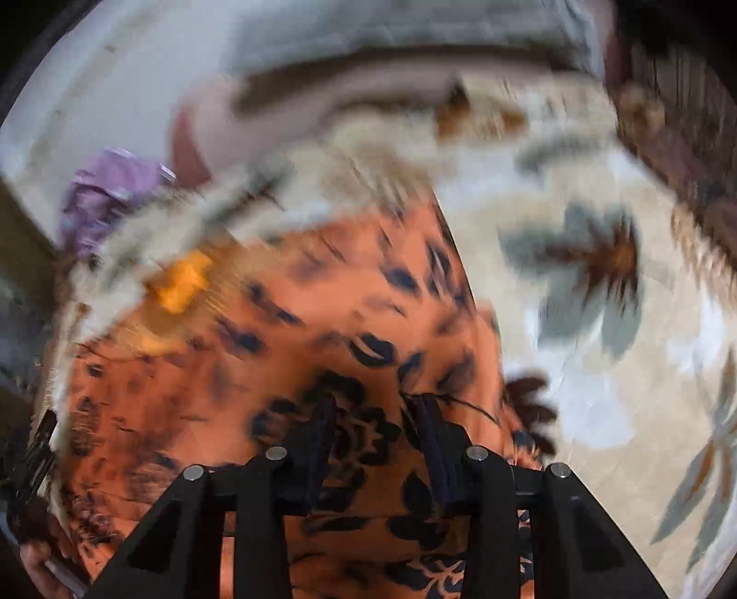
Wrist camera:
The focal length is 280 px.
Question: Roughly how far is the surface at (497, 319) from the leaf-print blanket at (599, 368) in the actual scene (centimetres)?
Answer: 6.3 cm

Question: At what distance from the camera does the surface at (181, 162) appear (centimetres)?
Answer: 32.4 cm

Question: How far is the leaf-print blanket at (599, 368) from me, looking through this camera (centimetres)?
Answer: 10.7 cm

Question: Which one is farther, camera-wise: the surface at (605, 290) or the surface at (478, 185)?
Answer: the surface at (478, 185)

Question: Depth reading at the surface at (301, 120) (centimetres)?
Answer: 30.6 cm

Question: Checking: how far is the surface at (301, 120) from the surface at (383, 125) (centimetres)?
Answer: 12.5 cm

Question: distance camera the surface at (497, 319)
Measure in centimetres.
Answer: 13.6 cm

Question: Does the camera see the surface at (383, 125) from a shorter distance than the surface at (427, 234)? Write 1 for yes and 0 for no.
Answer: 0

